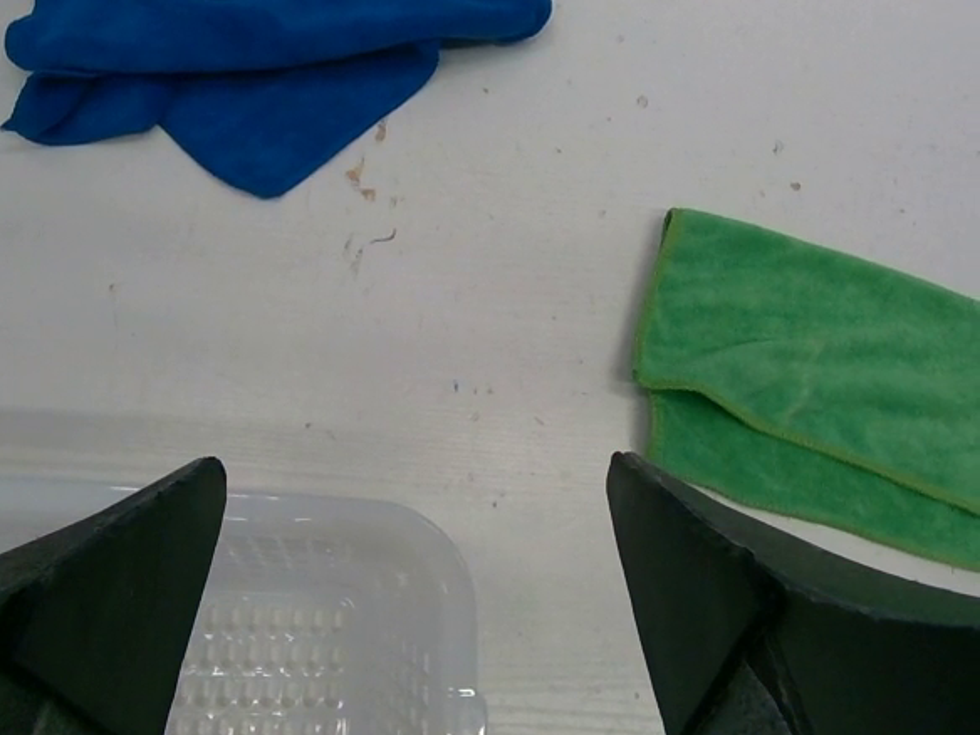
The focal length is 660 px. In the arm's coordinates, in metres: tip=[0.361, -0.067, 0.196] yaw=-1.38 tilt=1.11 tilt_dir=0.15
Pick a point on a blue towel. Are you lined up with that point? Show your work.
Blue towel: pixel (265, 57)
Going straight down, the gripper lands at: (394, 505)
Offset right in the picture ≈ -0.076 m
Offset up in the picture ≈ 0.232 m
Picture right, in the arm's axes = (cos(yaw), sin(yaw)) = (cos(-1.38), sin(-1.38)) = (0.190, -0.982)
Picture up, in the arm's axes = (-sin(yaw), cos(yaw)) = (0.982, 0.190)
Move = offset right × picture right + offset up × picture up = -0.076 × (0.190, -0.982) + 0.232 × (0.982, 0.190) = (0.213, 0.119) m
Target = tip + move = (0.361, -0.067) + (0.213, 0.119) = (0.574, 0.052) m
Distance to move = √(0.213² + 0.119²) = 0.244 m
Lined up (within 0.02 m)? 0.244 ≥ 0.02, so no
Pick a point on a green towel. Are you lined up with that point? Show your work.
Green towel: pixel (809, 373)
Going straight down, the gripper lands at: (394, 505)
Offset right in the picture ≈ 0.229 m
Offset up in the picture ≈ 0.073 m
Picture right, in the arm's axes = (cos(yaw), sin(yaw)) = (cos(-1.38), sin(-1.38)) = (0.190, -0.982)
Picture up, in the arm's axes = (-sin(yaw), cos(yaw)) = (0.982, 0.190)
Move = offset right × picture right + offset up × picture up = 0.229 × (0.190, -0.982) + 0.073 × (0.982, 0.190) = (0.115, -0.211) m
Target = tip + move = (0.361, -0.067) + (0.115, -0.211) = (0.476, -0.278) m
Distance to move = √(0.115² + (-0.211)²) = 0.240 m
Lined up (within 0.02 m)? 0.240 ≥ 0.02, so no
